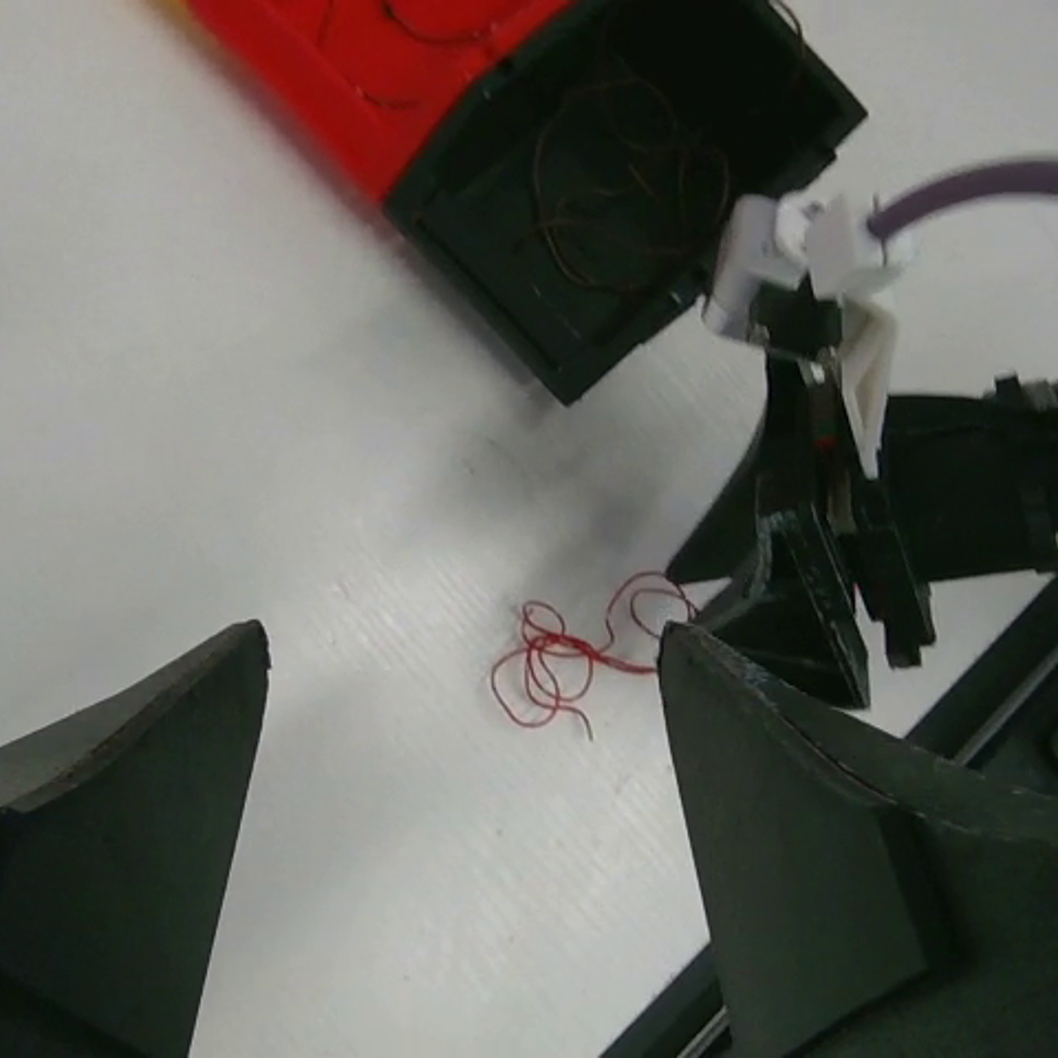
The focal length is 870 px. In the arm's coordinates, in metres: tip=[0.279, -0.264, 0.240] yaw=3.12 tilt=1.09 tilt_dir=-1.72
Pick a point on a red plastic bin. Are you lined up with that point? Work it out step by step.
Red plastic bin: at (384, 67)
Going straight down, the gripper lands at: (342, 681)
Gap right in the image ≈ 0.010 m
Gap up in the image ≈ 0.286 m
Image right, in the arm's axes = (cos(yaw), sin(yaw)) = (cos(3.12), sin(3.12)) = (-1.000, 0.022)
Image up, in the arm's axes = (-sin(yaw), cos(yaw)) = (-0.022, -1.000)
Move = gap right * image right + gap up * image up = 0.010 * (-1.000, 0.022) + 0.286 * (-0.022, -1.000) = (-0.016, -0.286) m
Goal = tip + move = (0.279, -0.264) + (-0.016, -0.286) = (0.263, -0.550) m
Distance to move = sqrt((-0.016)^2 + (-0.286)^2) = 0.286 m
Lined up (within 0.02 m)? 0.286 >= 0.02, so no
